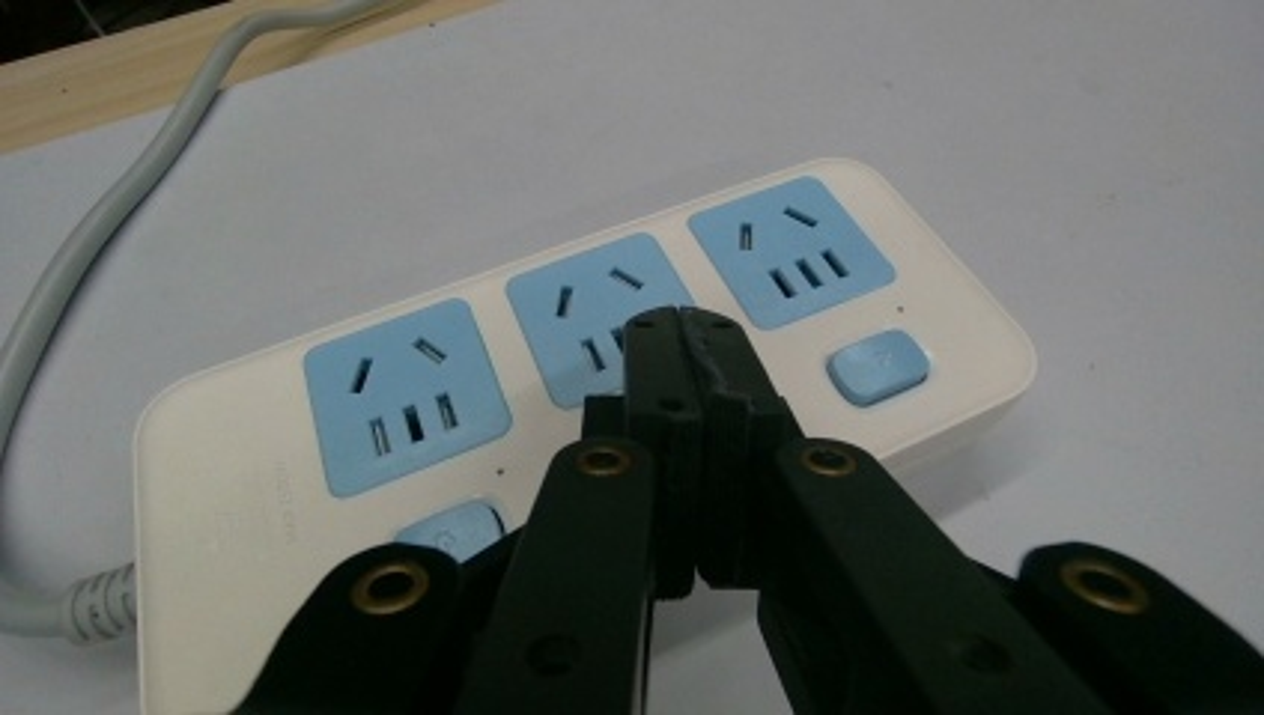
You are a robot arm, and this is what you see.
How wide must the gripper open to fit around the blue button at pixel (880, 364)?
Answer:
I'd estimate 0.011 m.
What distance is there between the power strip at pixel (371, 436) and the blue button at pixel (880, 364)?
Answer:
They're about 0.095 m apart.
